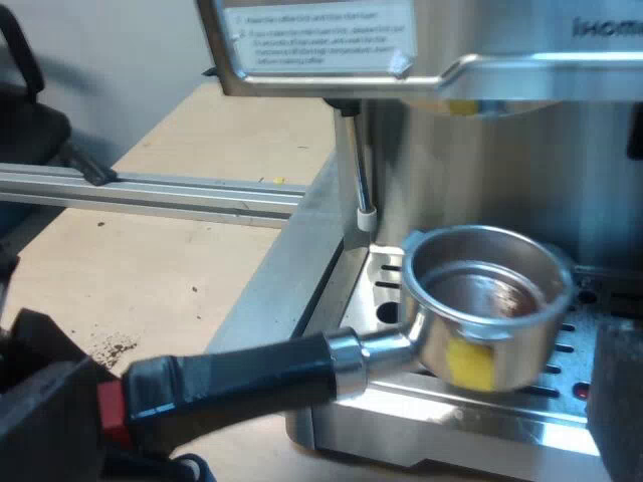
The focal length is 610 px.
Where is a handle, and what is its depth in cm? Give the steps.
Position in the image: (179, 397)
Endpoints: (127, 410), (335, 380)
Span in pixels = √((335 − 127)² + (410 − 380)²) = 210 px
Actual span ≈ 7.1 cm
Depth = focal length × actual span ÷ span in pixels = 610 × 7.1 ÷ 210 = 20.6 cm
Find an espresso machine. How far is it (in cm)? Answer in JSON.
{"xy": [492, 112], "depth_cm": 24.3}
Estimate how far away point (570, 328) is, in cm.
35.2
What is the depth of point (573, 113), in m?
0.328
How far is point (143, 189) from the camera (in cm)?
59.8
